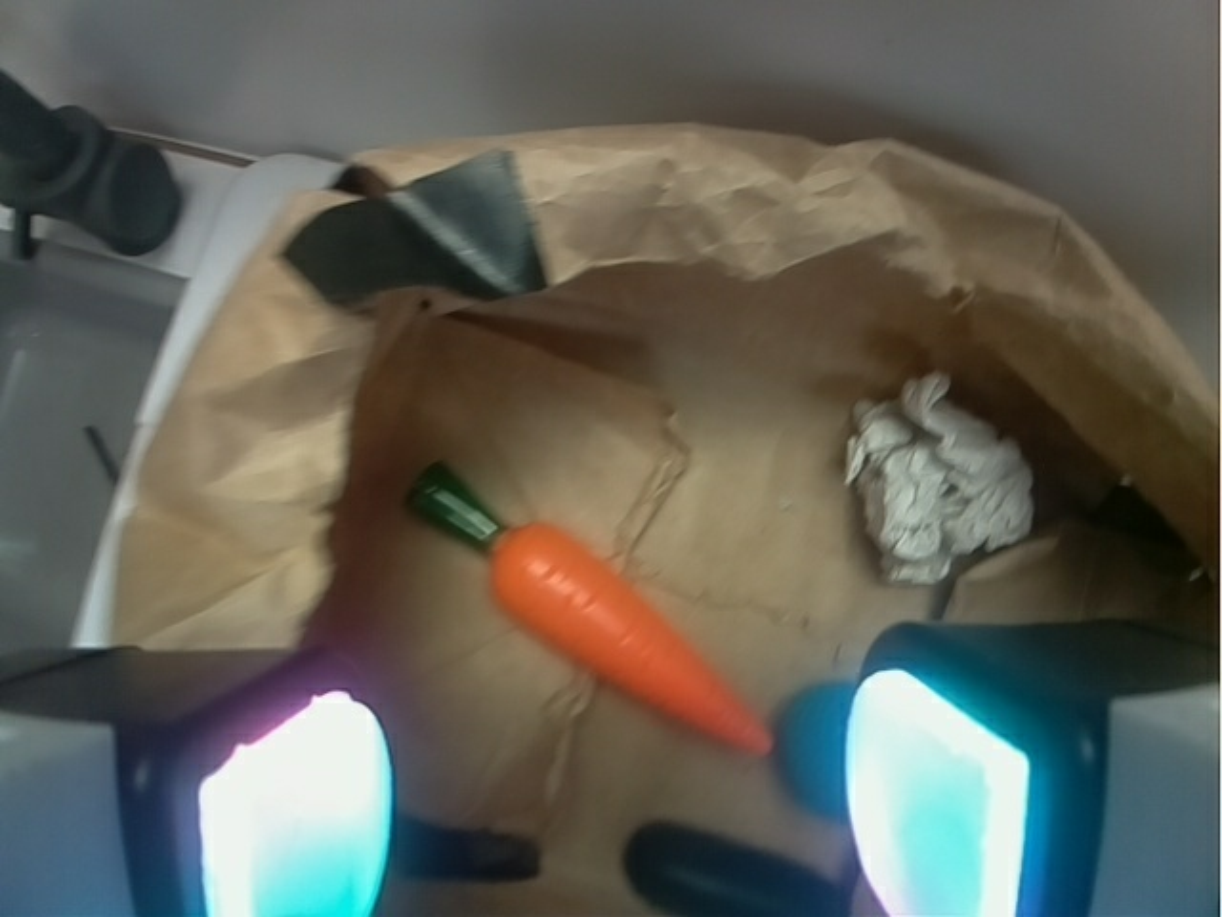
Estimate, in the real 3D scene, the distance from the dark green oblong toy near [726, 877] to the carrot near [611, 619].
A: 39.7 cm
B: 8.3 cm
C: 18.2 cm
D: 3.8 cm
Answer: B
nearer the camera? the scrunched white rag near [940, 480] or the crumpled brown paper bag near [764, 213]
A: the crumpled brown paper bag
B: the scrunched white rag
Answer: A
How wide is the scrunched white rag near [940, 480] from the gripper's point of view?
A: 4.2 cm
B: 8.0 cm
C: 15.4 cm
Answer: A
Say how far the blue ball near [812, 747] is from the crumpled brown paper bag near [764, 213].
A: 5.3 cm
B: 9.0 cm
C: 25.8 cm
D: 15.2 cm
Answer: D
